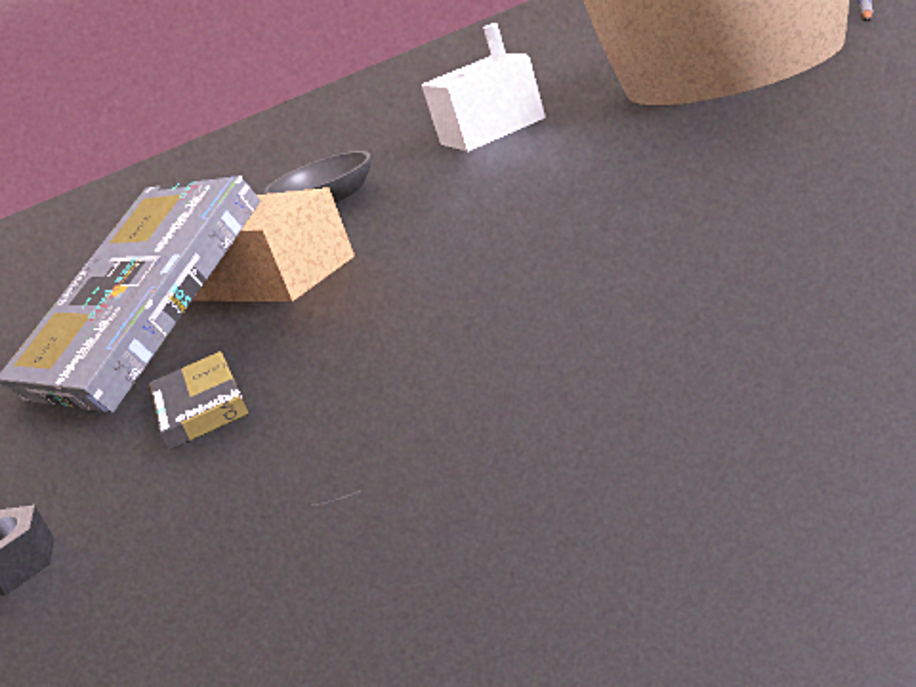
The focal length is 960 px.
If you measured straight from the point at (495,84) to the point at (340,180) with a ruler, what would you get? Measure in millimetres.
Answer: 136
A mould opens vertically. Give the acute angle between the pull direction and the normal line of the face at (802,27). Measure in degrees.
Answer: 78
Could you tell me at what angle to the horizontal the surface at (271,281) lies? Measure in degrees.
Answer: 90
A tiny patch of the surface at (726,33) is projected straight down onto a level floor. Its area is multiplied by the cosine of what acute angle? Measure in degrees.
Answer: 79
